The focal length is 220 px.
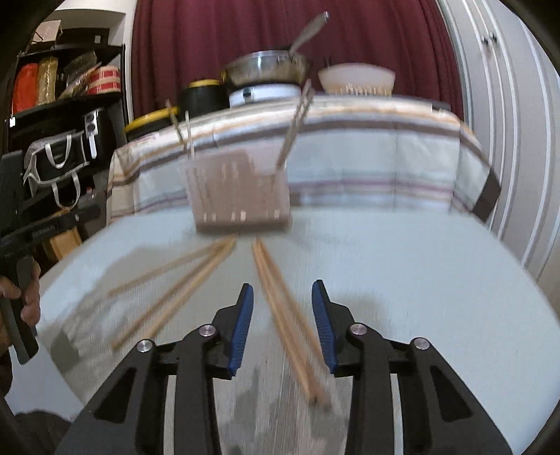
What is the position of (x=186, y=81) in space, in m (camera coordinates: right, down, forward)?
(-0.531, -0.863, 0.874)

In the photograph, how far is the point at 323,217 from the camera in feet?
1.291

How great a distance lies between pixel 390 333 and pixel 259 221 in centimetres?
26.3

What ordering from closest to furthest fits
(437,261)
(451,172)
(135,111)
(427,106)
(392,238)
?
(437,261) → (392,238) → (451,172) → (427,106) → (135,111)

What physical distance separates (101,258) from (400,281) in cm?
54.7

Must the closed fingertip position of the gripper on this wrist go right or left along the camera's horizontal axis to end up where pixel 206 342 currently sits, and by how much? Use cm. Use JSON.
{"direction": "left", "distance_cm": 2.9}

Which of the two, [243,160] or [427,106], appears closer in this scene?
[243,160]

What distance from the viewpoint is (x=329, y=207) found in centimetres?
51.7

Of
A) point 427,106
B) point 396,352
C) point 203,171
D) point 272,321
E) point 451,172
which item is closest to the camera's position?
point 396,352

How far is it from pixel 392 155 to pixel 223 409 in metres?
0.526

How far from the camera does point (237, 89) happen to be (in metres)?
0.567

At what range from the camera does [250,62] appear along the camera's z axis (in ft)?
1.549

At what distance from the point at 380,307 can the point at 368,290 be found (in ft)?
0.092

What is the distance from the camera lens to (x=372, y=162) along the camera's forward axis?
1.440ft

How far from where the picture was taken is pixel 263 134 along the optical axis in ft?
1.553

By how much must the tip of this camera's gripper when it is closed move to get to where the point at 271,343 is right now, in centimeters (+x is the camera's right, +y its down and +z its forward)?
(-1.0, 5.9, 4.6)

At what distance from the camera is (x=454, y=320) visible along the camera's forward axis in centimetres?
15.2

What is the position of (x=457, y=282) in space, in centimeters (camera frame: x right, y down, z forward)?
(21.7, 5.7, 19.4)

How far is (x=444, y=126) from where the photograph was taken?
1.092 feet

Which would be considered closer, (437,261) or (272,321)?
(272,321)

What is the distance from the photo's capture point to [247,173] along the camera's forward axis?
1.040ft

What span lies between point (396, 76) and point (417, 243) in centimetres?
90.0

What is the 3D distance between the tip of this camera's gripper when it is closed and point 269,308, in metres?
0.094

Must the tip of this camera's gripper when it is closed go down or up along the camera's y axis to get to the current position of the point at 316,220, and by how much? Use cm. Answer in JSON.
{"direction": "up", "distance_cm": 6.6}

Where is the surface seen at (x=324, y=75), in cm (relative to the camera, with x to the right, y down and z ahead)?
(12.1, -44.9, 46.6)

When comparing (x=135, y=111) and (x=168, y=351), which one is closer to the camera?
(x=168, y=351)

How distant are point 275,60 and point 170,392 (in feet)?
2.385
